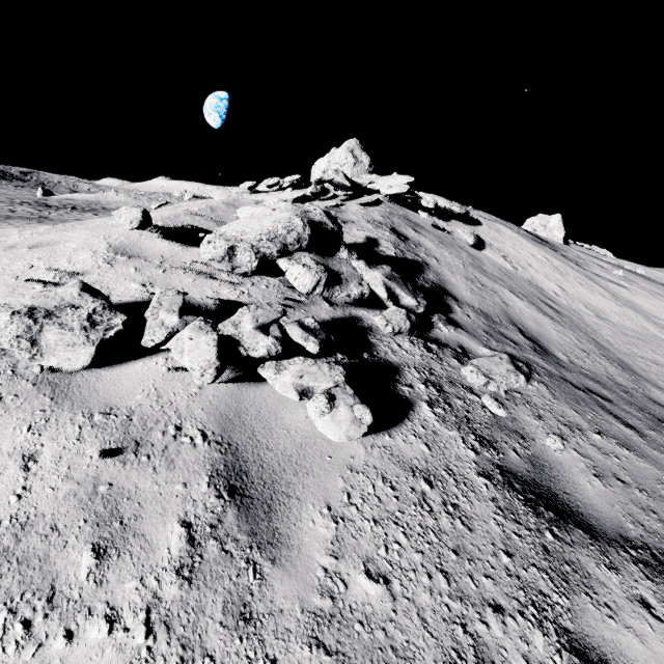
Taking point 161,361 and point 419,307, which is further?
point 419,307

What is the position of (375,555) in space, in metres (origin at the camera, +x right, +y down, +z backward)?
(0.26, 1.37, -2.04)

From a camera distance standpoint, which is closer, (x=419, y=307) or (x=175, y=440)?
(x=175, y=440)

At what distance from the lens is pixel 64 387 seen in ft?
8.26

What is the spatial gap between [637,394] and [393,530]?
20.0ft

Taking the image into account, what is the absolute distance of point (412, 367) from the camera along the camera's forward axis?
3.84 metres

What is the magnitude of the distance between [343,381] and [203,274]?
258 centimetres

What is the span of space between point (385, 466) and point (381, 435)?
0.30 metres

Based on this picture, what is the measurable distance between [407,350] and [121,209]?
424cm

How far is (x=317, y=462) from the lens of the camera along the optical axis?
2469 mm

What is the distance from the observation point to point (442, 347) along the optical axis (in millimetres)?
4438

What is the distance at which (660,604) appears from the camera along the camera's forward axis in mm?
2277

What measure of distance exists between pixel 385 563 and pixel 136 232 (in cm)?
511

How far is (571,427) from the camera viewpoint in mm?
3707

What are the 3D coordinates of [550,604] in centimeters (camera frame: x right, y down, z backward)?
(137, 171, -208)

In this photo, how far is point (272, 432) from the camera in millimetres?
2580

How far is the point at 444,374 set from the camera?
391cm

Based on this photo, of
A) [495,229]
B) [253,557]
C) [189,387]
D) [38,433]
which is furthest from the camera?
[495,229]

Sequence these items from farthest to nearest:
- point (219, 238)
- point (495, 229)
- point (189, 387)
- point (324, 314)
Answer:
point (495, 229) → point (324, 314) → point (219, 238) → point (189, 387)

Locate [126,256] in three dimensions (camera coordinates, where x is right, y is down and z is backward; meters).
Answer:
(-2.63, -0.96, -4.23)

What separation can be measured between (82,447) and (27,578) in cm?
73

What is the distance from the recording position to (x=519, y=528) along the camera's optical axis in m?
2.47

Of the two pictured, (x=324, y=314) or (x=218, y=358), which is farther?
(x=324, y=314)
